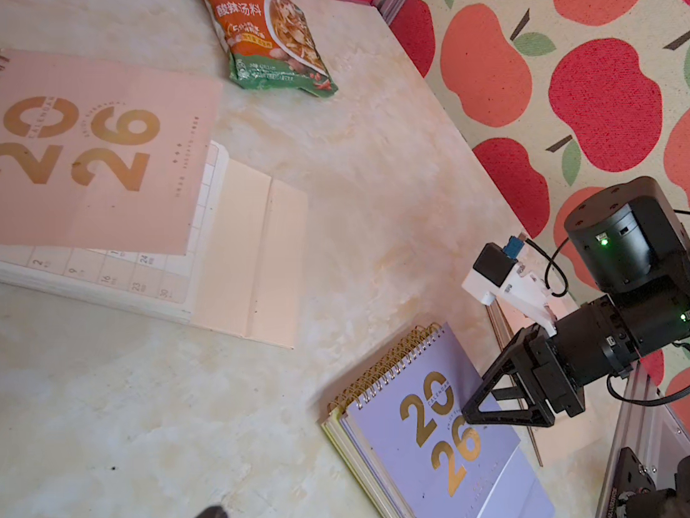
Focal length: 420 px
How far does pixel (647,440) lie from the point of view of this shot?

That's 53.3 centimetres.

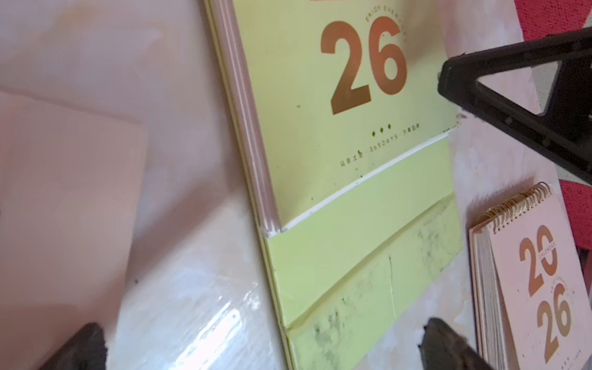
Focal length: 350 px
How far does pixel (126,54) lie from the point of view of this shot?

That's 10.2 centimetres.

